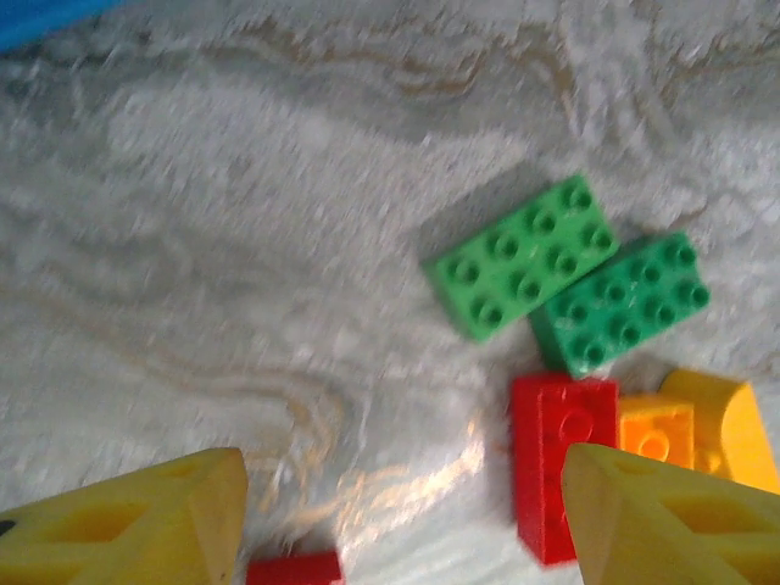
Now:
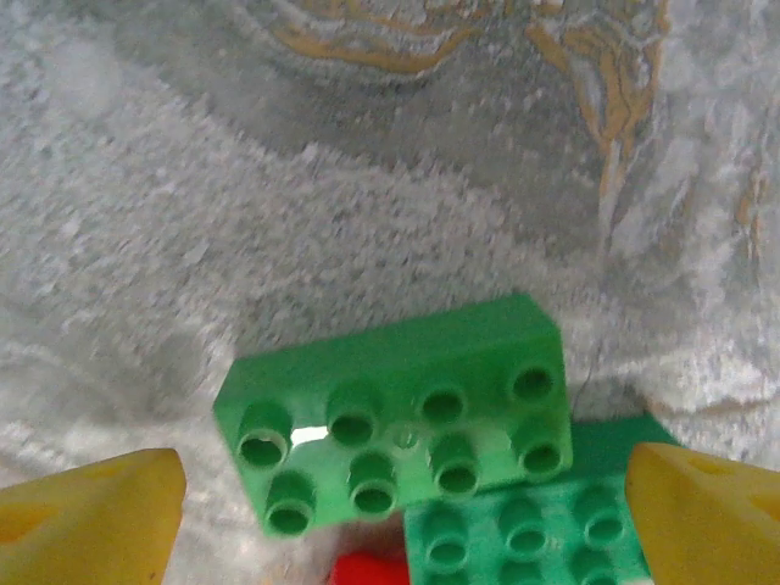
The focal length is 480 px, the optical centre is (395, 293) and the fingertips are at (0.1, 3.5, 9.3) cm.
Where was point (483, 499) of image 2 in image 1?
[582, 283]
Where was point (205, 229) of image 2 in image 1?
[386, 194]
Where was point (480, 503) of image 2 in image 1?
[582, 286]
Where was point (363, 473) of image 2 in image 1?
[519, 277]
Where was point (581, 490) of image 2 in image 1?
[630, 262]
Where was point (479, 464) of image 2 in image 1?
[574, 257]
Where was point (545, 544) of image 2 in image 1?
[626, 295]
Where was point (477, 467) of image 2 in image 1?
[574, 258]
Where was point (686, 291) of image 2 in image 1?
[632, 157]
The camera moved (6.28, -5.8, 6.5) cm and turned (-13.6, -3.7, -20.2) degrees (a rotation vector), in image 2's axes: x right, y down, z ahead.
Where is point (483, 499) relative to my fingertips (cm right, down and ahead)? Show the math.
Match in image 1: (582, 283)
Lens distortion: small
Without the rotation = (582, 283) rotated by (13.6, 3.7, 20.2) degrees = (634, 242)
Disparity in y = 242 − 499 = -257 px
Pixels from centre = 242 − 293 = -51 px
Depth = (focal length × move down − pixels from centre × move ahead) ÷ disparity = (480 × (-5.8) − (-51) × 6.5) ÷ (-257) = (-2784 − (-331.5)) ÷ (-257) = -2452.5 ÷ (-257) = 9.5 cm
Right of the camera = (x − centre x) × depth ÷ focal length = (483 − 395) × 9.5 ÷ 480 = 1.7 cm
Down from the camera = (y − centre y) × depth ÷ focal length = (499 − 293) × 9.5 ÷ 480 = 4.1 cm
From the fingertips = (right, down, depth) − fingertips = (1.7, 4.1, 9.5) − (0.1, 3.5, 9.3) = (1.6, 0.6, 0.2) cm
Between the fingers? yes
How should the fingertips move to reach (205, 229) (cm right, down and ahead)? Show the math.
Match in image 1: (386, 194)
Lens distortion: small
Without the rotation = (386, 194) rotated by (13.6, 3.7, 20.2) degrees = (476, 78)
Disparity in x = 476 − 205 = 271 px
Pixels from centre = 476 − 395 = 81 px
Depth = (focal length × move right − pixels from centre × move ahead) ÷ disparity = (480 × 6.28 − 81 × 6.5) ÷ 271 = (3014.4 − 526.5) ÷ 271 = 2487.9 ÷ 271 = 9.2 cm
Right of the camera = (x − centre x) × depth ÷ focal length = (205 − 395) × 9.2 ÷ 480 = -3.6 cm
Down from the camera = (y − centre y) × depth ÷ focal length = (229 − 293) × 9.2 ÷ 480 = -1.2 cm
From the fingertips = (right, down, depth) − fingertips = (-3.6, -1.2, 9.2) − (0.1, 3.5, 9.3) = (-3.7, -4.7, -0.1) cm
Between the fingers? no
